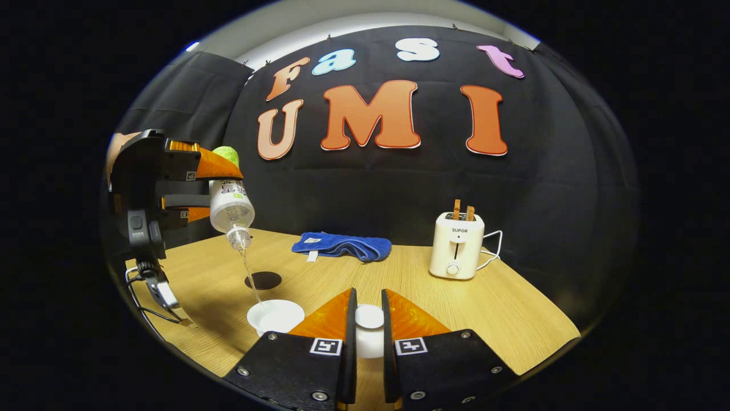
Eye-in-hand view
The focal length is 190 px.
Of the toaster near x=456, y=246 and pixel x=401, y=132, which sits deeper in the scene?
Pixel x=401, y=132.
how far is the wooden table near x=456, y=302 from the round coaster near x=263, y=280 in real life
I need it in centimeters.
~43.2 cm.
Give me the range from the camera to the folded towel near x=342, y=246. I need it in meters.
~0.561 m.
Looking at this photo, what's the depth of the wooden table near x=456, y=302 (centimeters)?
~27.4 cm.
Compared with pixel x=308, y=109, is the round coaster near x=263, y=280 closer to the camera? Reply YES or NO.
YES.
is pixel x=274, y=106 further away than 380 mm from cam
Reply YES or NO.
YES.
